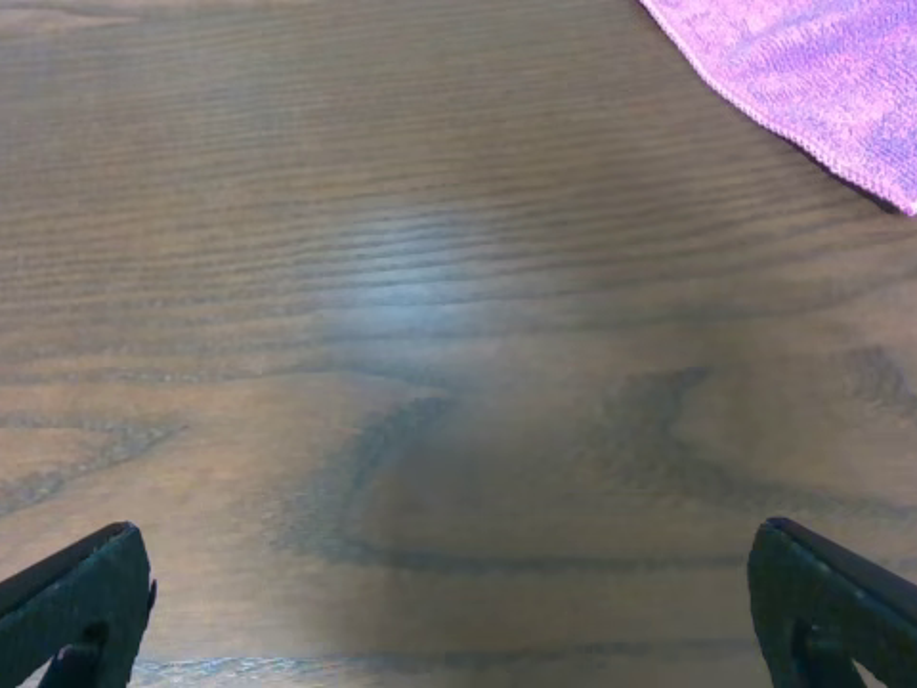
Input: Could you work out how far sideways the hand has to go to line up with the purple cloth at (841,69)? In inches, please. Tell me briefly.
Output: Probably 6.0 in to the right.
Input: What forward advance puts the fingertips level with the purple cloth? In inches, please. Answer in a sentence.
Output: I'd say 7.3 in.
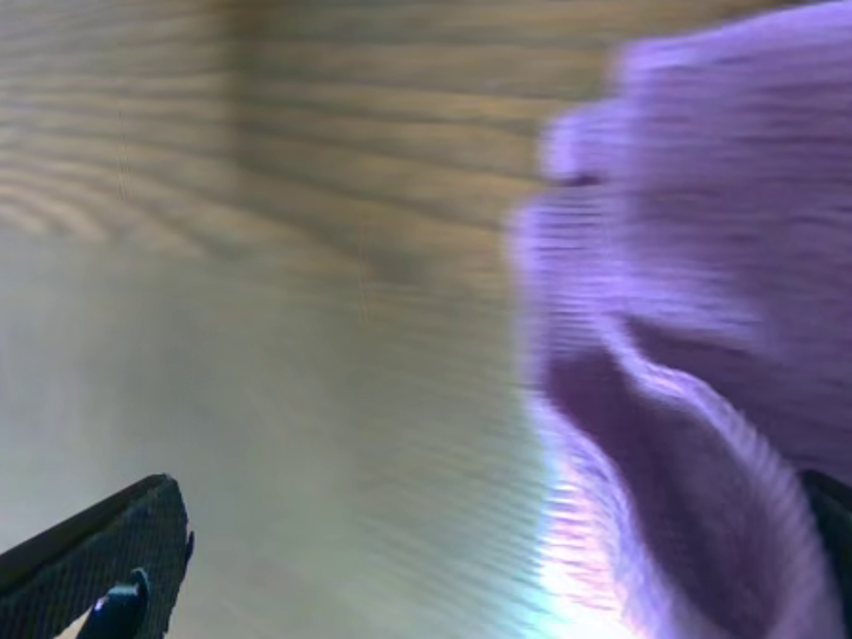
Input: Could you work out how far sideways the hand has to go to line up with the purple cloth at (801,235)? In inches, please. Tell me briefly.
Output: Probably 2.4 in to the right.
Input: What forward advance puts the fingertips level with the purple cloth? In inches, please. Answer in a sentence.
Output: I'd say 1.4 in.
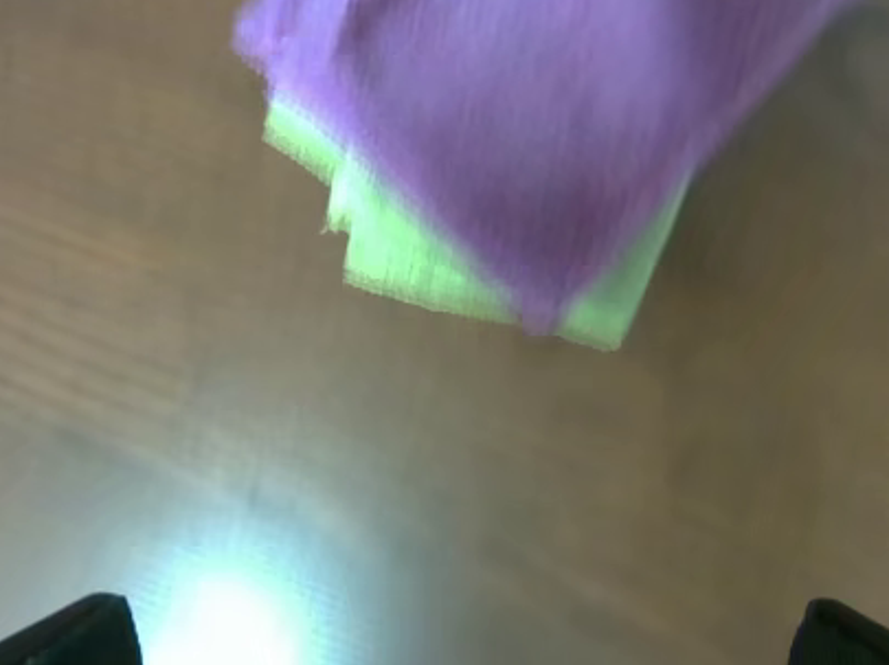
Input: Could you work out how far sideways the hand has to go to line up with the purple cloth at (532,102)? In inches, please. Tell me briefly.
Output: Probably 0.9 in to the right.
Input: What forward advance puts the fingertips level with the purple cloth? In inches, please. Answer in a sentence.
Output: I'd say 5.8 in.
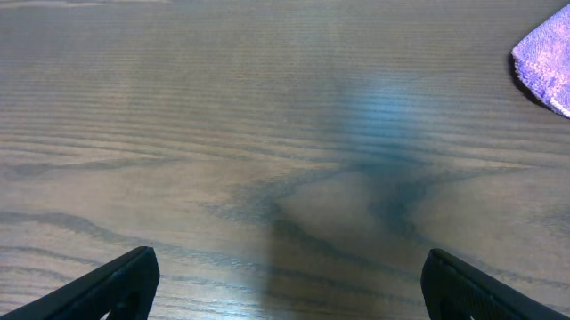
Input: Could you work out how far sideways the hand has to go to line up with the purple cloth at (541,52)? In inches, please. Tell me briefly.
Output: Probably 7.8 in to the right.
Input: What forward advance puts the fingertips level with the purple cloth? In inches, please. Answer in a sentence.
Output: I'd say 6.6 in.
